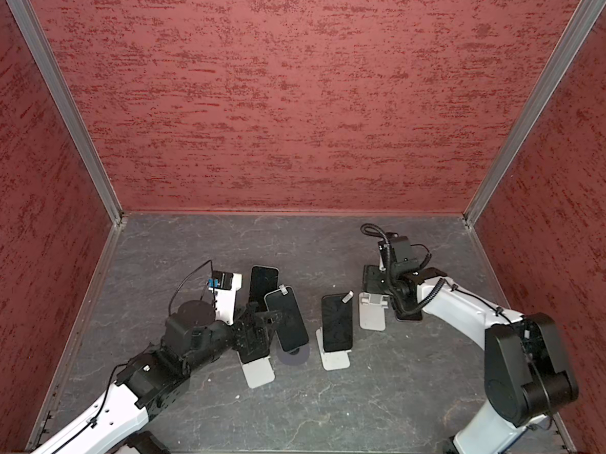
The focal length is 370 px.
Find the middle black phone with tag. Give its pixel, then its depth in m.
(338, 309), 0.855 m
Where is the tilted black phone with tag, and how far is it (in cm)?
(283, 303), 85.9 cm
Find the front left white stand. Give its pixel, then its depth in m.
(258, 372), 0.888 m
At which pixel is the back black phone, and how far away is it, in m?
(262, 279), 0.944 m
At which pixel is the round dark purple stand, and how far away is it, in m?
(297, 356), 0.924 m
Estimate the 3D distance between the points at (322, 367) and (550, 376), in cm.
50.0
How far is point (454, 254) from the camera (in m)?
1.14
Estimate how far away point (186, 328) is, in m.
0.53
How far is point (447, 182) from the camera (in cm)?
117.2
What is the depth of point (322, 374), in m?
0.90
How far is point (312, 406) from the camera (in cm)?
85.5
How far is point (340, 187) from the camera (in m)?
1.17
